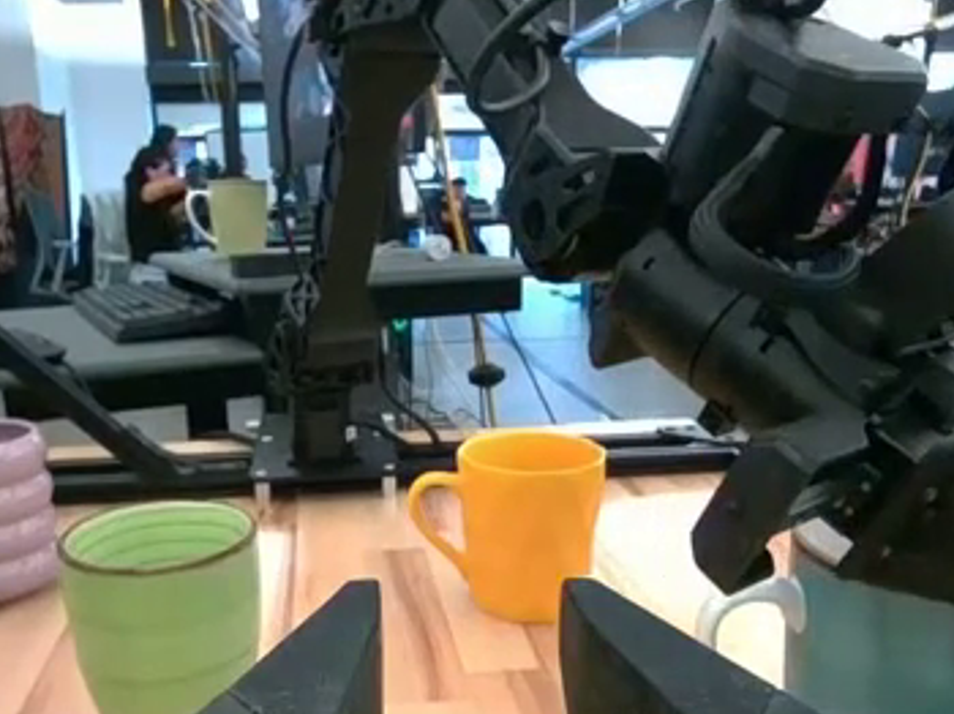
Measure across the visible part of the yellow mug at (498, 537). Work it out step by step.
Physical size ≈ 11.5 cm
Edge pixels: (486, 610), (516, 430)
Size in the image = √((516 - 486)² + (610 - 430)²) = 182 px
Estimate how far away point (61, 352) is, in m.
0.996
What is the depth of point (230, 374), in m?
1.063
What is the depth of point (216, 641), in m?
0.386
